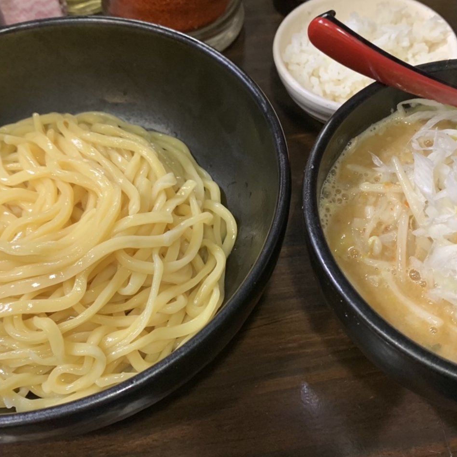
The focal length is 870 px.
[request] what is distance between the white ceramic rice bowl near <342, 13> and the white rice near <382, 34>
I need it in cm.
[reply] 4.0 centimeters.
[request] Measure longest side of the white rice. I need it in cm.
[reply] 10.0 centimeters.
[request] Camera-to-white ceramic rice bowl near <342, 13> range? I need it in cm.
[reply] 57.1 centimeters.
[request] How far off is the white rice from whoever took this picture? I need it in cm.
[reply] 54.3 centimeters.
